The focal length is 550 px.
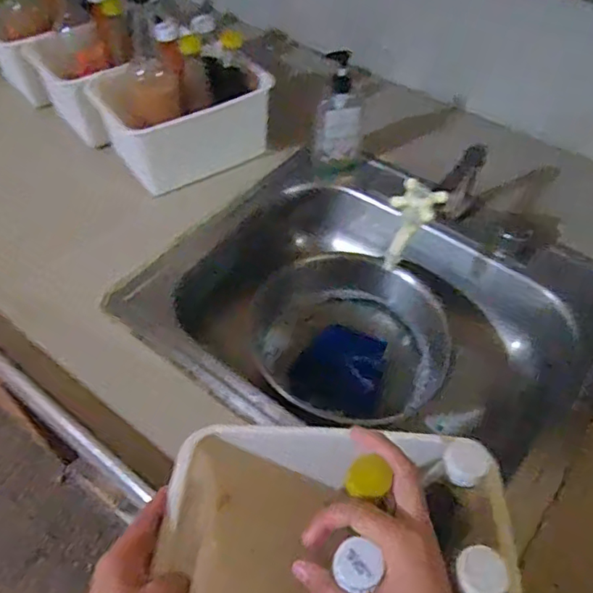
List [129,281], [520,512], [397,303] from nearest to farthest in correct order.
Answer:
1. [520,512]
2. [129,281]
3. [397,303]

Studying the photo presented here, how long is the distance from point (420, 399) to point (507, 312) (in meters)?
0.20

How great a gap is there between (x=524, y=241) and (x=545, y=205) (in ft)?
0.35

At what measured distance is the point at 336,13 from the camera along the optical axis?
1172 mm

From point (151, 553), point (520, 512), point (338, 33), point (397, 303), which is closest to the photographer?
point (151, 553)

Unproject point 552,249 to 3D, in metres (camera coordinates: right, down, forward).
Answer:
(0.410, -0.075, 0.882)

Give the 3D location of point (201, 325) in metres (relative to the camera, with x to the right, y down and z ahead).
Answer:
(-0.150, 0.045, 0.866)

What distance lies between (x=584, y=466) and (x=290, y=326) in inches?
17.17

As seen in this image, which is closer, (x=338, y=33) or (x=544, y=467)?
(x=544, y=467)

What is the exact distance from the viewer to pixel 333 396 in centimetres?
81.0

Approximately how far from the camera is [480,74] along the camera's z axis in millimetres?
1188

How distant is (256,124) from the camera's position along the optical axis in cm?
91.5

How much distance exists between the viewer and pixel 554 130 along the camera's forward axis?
116.5 centimetres

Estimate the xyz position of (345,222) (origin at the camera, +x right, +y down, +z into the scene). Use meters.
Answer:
(0.085, -0.130, 0.959)

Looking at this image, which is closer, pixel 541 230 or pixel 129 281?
pixel 129 281

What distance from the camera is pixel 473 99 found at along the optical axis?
1205 millimetres

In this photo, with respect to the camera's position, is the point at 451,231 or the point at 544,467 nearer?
the point at 544,467

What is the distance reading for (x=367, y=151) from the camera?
3.180ft

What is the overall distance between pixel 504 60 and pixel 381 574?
3.700ft

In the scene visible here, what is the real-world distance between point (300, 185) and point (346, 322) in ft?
0.81

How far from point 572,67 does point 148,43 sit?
832mm

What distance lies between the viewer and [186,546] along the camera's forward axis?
447 millimetres

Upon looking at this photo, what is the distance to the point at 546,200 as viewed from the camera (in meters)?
0.92
